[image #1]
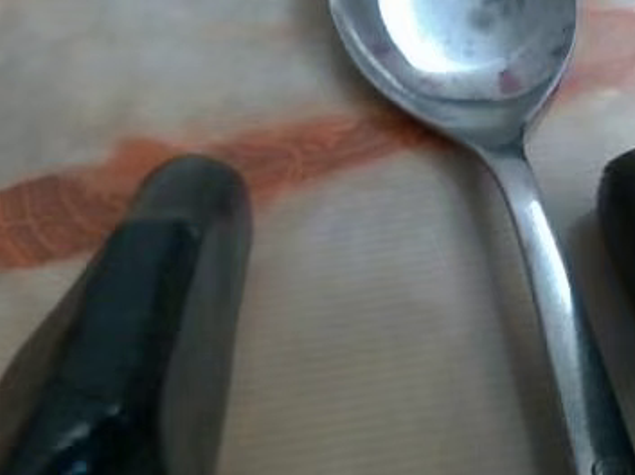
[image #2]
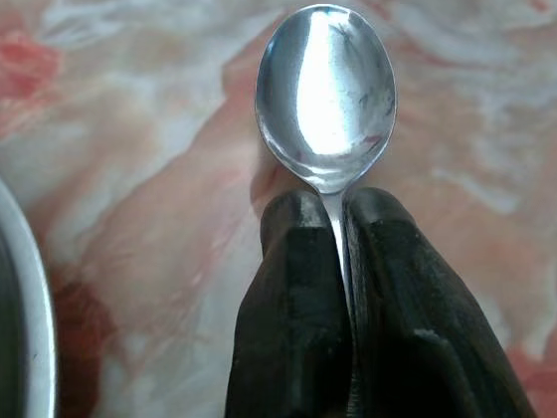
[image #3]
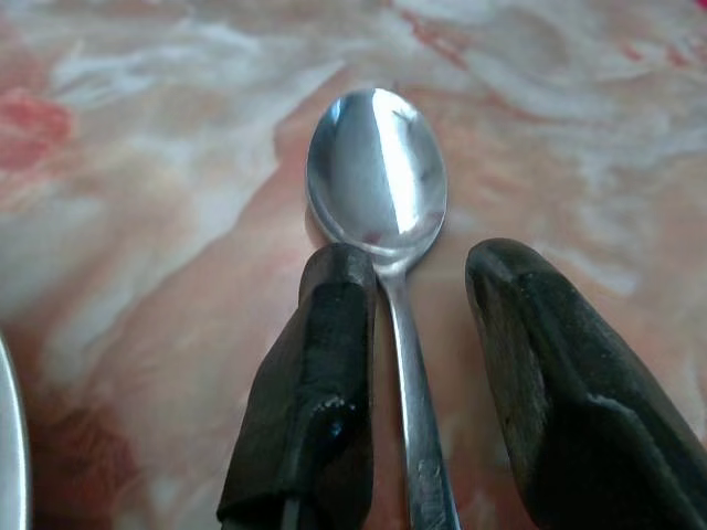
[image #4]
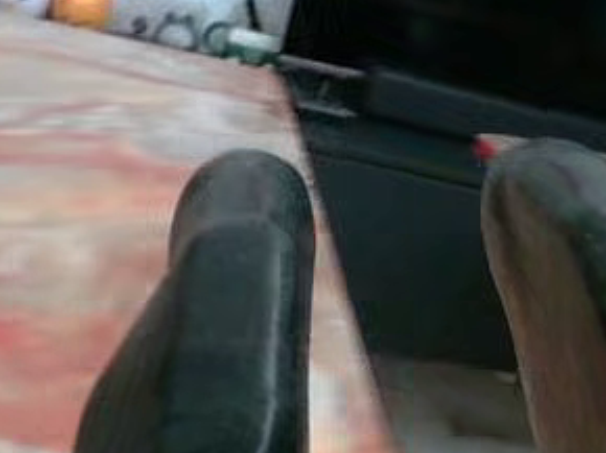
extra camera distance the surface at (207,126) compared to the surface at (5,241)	26.2 centimetres
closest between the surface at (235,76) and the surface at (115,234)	The surface at (115,234)
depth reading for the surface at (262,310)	7.1 centimetres
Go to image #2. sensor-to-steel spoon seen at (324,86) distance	12.3 centimetres
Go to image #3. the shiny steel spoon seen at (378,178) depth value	12.8 centimetres
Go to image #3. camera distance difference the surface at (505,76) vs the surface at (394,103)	5.4 centimetres
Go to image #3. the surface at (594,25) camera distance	23.0 centimetres
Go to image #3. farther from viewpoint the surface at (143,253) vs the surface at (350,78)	The surface at (350,78)
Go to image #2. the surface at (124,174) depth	13.0 centimetres
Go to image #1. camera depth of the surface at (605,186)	9.9 centimetres
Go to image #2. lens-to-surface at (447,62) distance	18.3 centimetres
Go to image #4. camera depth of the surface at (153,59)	82.9 centimetres
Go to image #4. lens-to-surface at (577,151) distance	9.4 centimetres
